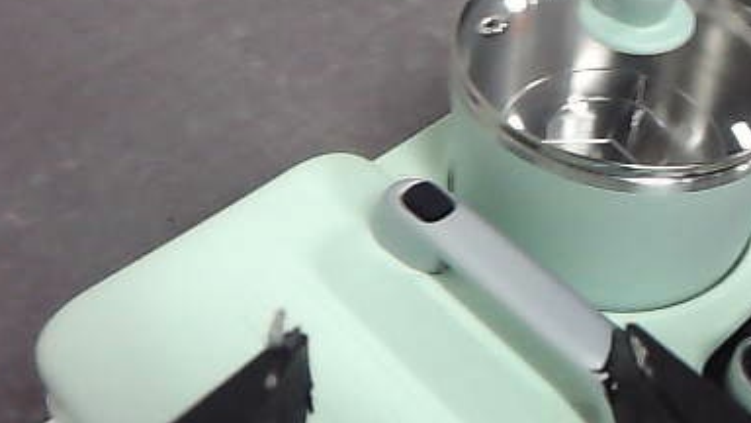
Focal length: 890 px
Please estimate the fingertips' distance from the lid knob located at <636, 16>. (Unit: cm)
27.2 centimeters
